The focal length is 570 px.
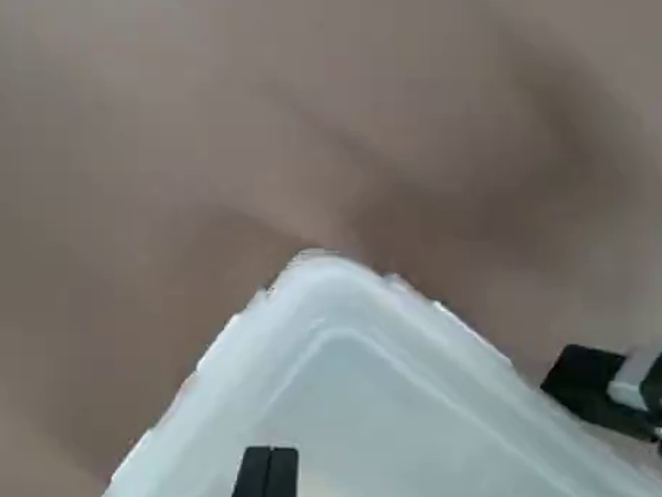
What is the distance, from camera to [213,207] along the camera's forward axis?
28.0 cm

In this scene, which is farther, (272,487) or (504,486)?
(504,486)

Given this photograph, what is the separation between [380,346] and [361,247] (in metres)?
0.129

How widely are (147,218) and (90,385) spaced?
0.094 m

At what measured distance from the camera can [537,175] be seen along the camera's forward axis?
0.949 ft

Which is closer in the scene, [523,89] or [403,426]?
[403,426]

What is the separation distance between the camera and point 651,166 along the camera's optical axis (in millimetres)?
293

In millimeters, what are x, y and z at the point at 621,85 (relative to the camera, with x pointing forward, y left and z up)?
(287, -141, 79)

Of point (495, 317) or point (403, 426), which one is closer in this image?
point (403, 426)

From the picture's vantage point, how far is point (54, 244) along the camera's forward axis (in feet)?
0.905

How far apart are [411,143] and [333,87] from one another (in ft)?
0.150

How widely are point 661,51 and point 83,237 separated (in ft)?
0.971

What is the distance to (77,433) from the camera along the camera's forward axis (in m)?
0.287

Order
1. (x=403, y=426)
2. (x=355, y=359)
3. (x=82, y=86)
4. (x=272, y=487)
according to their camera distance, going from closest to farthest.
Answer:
1. (x=272, y=487)
2. (x=355, y=359)
3. (x=403, y=426)
4. (x=82, y=86)

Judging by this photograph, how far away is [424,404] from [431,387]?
0.033ft

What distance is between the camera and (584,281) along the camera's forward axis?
0.975 feet

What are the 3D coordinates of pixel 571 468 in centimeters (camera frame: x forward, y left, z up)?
(18.2, -7.8, -7.2)

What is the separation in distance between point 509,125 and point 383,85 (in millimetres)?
65

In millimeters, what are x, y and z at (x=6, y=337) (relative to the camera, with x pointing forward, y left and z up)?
(279, 167, -46)

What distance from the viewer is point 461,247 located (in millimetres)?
291

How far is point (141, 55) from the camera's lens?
0.270m

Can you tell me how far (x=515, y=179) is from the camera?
28.9cm

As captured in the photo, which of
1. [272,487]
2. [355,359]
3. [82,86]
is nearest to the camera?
[272,487]
